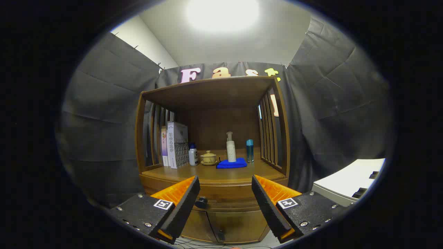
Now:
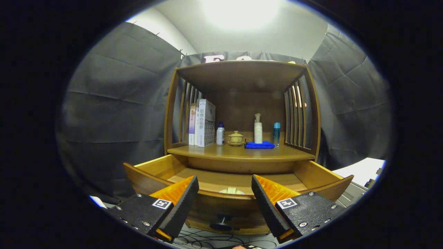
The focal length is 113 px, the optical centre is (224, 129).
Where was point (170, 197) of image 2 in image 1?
on the gripper
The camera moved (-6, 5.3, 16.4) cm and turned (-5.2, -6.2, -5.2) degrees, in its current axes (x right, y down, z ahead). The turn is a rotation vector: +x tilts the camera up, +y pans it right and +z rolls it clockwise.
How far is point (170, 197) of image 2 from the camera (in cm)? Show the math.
In image 1: it moves with the camera, so can't triangulate
Estimated depth ≈ 8.3 cm
